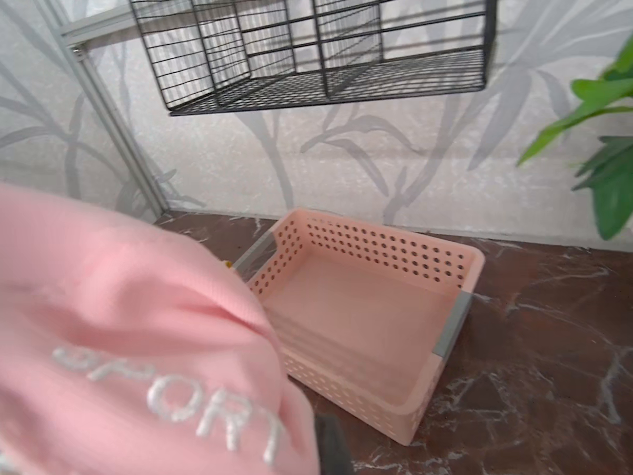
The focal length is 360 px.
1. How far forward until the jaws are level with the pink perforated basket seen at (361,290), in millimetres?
362 millimetres
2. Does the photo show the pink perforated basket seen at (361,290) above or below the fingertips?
above
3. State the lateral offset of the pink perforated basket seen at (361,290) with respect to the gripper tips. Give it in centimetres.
right 7.7 centimetres
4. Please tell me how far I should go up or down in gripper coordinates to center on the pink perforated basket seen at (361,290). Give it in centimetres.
down 22.2 centimetres
